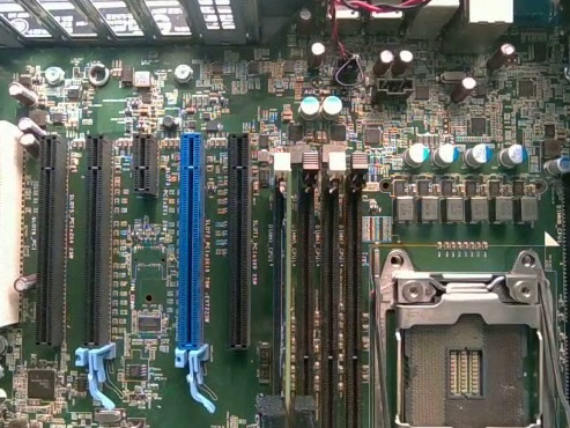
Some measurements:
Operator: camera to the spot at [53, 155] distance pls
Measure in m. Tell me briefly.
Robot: About 0.193 m from the camera.
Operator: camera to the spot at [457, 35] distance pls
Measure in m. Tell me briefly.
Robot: About 0.192 m from the camera.
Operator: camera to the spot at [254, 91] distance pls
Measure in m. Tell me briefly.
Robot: About 0.205 m from the camera.
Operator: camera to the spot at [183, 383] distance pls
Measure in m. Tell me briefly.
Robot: About 0.193 m from the camera.
